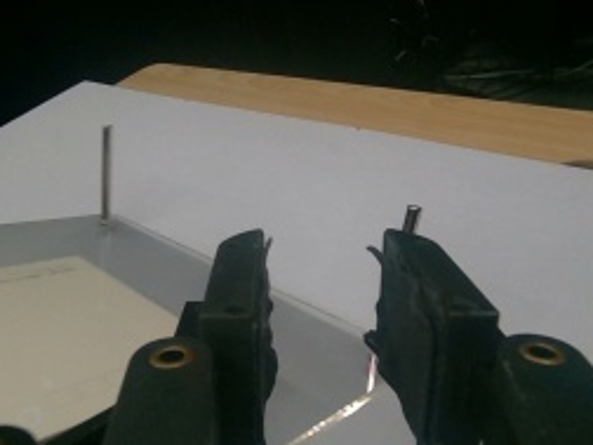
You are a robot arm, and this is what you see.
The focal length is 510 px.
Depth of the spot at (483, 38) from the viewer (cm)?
183.2 centimeters

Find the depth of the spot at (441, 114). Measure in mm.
420 millimeters

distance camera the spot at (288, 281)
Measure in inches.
10.9 inches

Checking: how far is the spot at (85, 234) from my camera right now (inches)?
12.6 inches

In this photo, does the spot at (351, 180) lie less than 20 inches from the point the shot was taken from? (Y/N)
Y

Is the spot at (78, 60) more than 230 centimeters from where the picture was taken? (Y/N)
N

